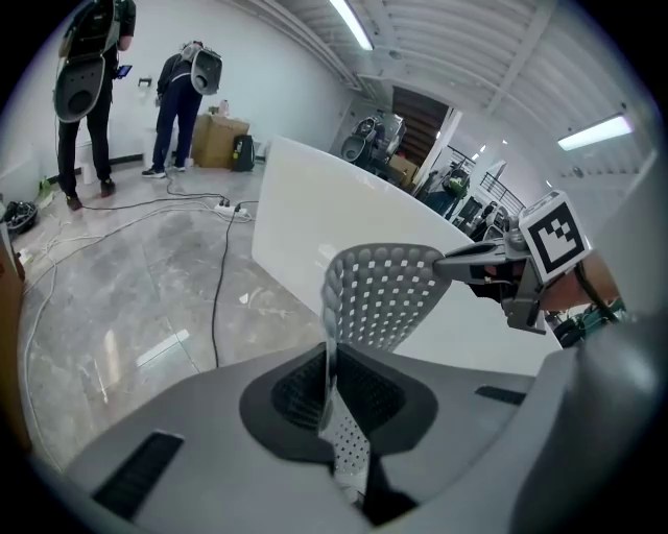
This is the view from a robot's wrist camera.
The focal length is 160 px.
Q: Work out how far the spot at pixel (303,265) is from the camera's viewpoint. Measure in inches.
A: 23.4
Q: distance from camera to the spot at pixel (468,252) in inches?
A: 7.3
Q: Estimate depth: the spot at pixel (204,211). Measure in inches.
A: 33.1
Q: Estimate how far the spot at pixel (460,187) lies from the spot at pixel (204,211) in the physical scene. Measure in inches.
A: 103.5
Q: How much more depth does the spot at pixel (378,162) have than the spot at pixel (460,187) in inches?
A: 31.7
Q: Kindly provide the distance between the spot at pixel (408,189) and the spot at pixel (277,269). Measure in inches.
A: 123.6
